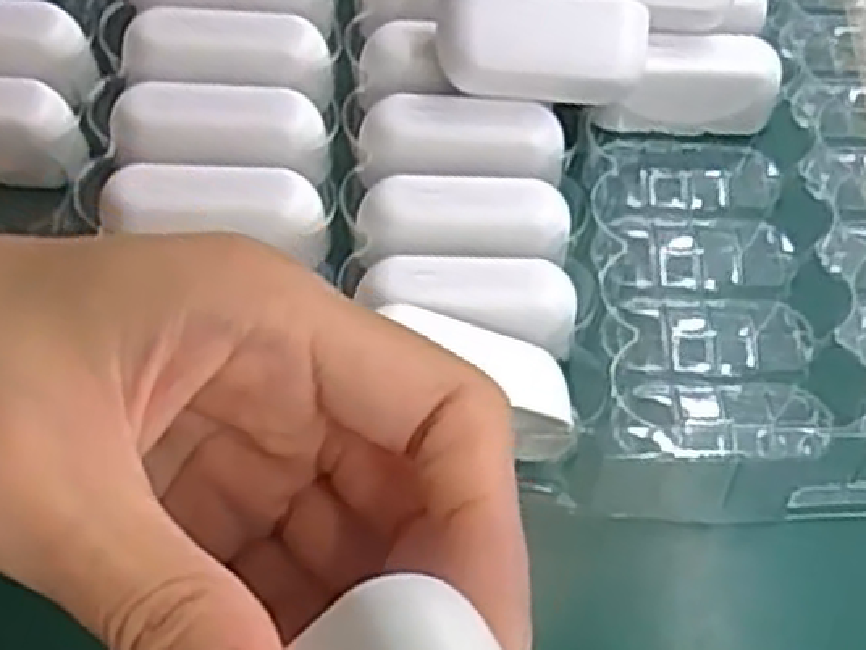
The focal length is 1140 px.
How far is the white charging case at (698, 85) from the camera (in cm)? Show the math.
Endpoints: (590, 113), (773, 113)
Actual span: about 6.1 cm
Span in pixels = 773 - 590 = 183 px
Distance from the camera = focal length * actual span / span in pixels = 1140 * 6.1 / 183 = 38.0 cm
